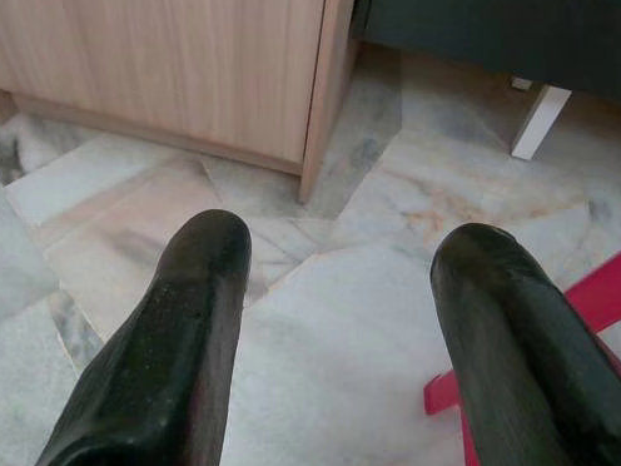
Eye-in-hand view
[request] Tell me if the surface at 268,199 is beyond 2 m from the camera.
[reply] no
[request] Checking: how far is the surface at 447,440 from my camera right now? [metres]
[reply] 0.658 m
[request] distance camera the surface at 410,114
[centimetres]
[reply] 107.2 cm
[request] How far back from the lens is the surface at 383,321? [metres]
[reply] 0.760 m
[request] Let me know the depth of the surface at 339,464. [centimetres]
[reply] 62.8 cm
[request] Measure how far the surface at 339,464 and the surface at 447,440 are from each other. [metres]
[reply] 0.144 m
